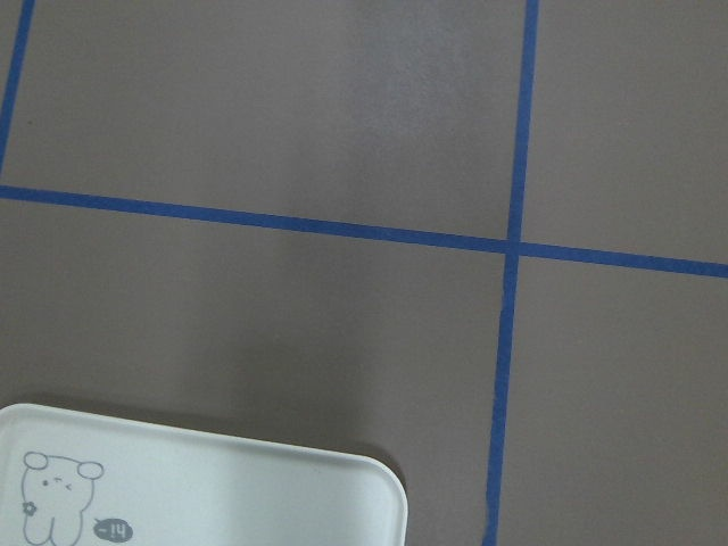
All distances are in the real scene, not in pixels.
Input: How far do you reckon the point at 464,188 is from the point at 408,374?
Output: The real-world distance between the point at 464,188 and the point at 408,374 is approximately 5.7 inches.
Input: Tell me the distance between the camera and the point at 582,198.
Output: The camera depth at the point at 582,198 is 15.3 inches.
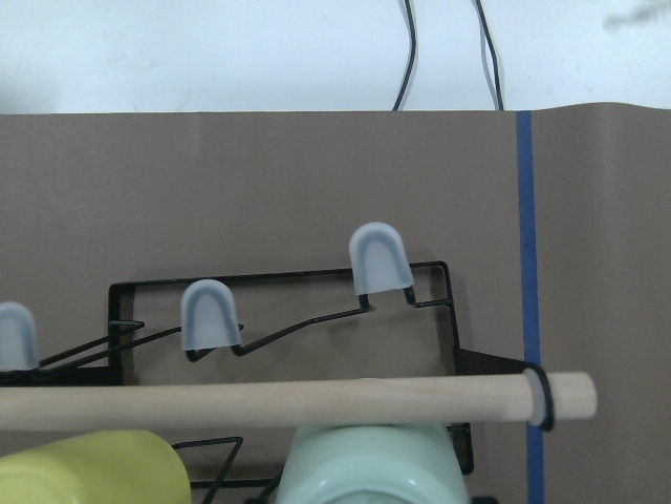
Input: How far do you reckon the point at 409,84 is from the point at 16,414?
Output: The real-world distance between the point at 409,84 and the point at 16,414 is approximately 15.6 inches.
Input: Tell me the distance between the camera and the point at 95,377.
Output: The camera depth at the point at 95,377 is 12.8 inches.
